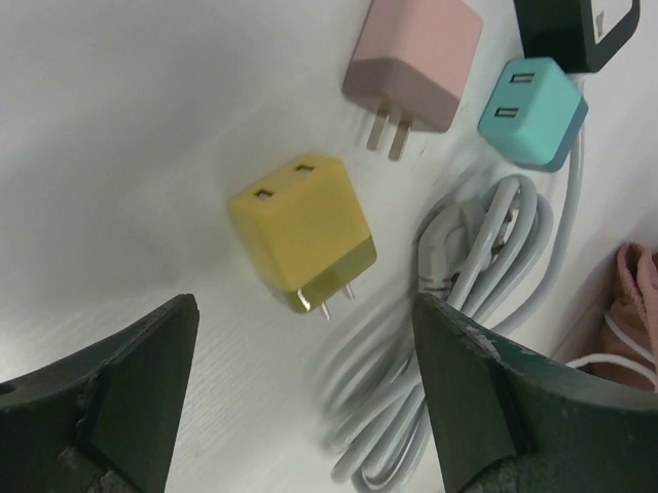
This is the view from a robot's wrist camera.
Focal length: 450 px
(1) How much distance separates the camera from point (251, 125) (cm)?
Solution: 15 cm
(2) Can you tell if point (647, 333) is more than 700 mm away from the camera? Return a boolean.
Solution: False
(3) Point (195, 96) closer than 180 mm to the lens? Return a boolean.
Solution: True
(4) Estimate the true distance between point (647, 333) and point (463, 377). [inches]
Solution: 12 in
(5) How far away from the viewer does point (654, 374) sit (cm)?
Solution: 30 cm
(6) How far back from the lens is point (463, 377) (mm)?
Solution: 103 mm
